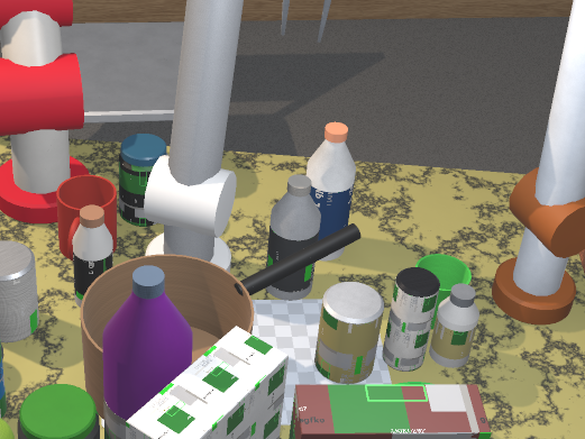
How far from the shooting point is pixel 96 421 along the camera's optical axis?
117.9 centimetres

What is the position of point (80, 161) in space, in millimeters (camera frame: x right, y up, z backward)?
(-321, 88, -1738)

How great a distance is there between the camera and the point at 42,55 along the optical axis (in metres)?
1.517

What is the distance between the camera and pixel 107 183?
61.28 inches

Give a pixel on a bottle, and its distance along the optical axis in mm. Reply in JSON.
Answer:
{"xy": [90, 249], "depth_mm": 1421}

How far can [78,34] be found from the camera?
9.355 feet

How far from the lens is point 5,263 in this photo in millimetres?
1377

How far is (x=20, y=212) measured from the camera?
1.598 meters

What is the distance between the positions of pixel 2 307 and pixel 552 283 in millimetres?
705

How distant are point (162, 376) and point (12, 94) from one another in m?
0.556

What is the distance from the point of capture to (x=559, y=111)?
136.4 cm

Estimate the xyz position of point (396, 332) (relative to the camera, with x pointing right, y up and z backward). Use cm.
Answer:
(12.7, -13.8, -140.9)

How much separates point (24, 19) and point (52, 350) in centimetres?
43.8

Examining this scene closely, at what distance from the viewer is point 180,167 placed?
1.431 meters
